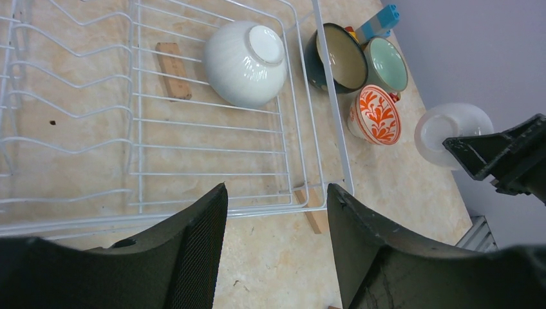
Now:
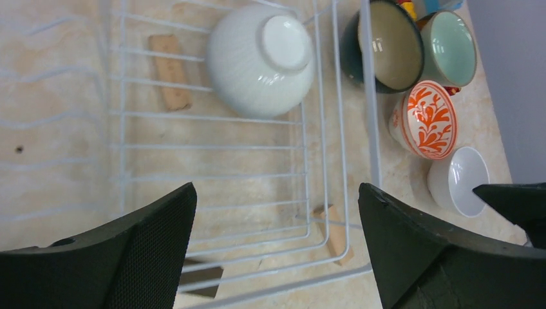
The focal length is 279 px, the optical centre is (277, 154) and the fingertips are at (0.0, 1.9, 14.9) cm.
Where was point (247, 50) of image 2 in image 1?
[238, 48]
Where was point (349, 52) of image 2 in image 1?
[312, 64]
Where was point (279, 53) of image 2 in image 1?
[261, 51]
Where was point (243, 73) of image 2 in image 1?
[235, 66]
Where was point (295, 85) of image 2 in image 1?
[274, 76]
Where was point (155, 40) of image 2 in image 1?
[162, 46]
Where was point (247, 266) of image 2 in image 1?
[242, 231]
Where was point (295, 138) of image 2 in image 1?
[273, 127]
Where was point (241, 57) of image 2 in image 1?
[233, 53]
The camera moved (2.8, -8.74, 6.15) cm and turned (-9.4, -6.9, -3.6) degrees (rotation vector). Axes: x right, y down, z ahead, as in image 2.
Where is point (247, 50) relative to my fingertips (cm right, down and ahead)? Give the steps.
In image 1: (238, 48)
Lens distortion: small
With the camera's turn undone = (238, 48) rotated by (9.4, 6.9, 3.6) degrees = (279, -9)
Disparity in y = -9 − 50 = -59 px
Pixels from centre = -9 − 154 = -163 px
Depth = (focal length × move down − pixels from centre × move ahead) ÷ disparity = (279 × (-8.74) − (-163) × 6.15) ÷ (-59) = (-2438.46 − (-1002.45)) ÷ (-59) = -1436.01 ÷ (-59) = 24.3 cm
Right of the camera = (x − centre x) × depth ÷ focal length = (247 − 277) × 24.3 ÷ 279 = -2.6 cm
Down from the camera = (y − centre y) × depth ÷ focal length = (50 − 154) × 24.3 ÷ 279 = -9.1 cm
From the fingertips = (right, down, depth) − fingertips = (-2.6, -9.1, 24.3) − (0.0, 1.9, 14.9) = (-2.6, -11.0, 9.4) cm
Is that point where the fingertips would close? no
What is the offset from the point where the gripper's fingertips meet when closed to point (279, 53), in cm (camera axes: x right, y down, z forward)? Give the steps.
In image 1: (261, 51)
Lens distortion: small
With the camera's turn undone = (261, 51) rotated by (9.4, 6.9, 3.6) degrees = (303, -5)
Disparity in y = -5 − 53 = -58 px
Pixels from centre = -5 − 154 = -159 px
Depth = (focal length × move down − pixels from centre × move ahead) ÷ disparity = (279 × (-8.74) − (-159) × 6.15) ÷ (-58) = (-2438.46 − (-977.85)) ÷ (-58) = -1460.61 ÷ (-58) = 25.2 cm
Right of the camera = (x − centre x) × depth ÷ focal length = (279 − 277) × 25.2 ÷ 279 = 0.2 cm
Down from the camera = (y − centre y) × depth ÷ focal length = (53 − 154) × 25.2 ÷ 279 = -9.1 cm
From the fingertips = (right, down, depth) − fingertips = (0.2, -9.1, 25.2) − (0.0, 1.9, 14.9) = (0.2, -11.0, 10.3) cm
Is that point where the fingertips would close? no
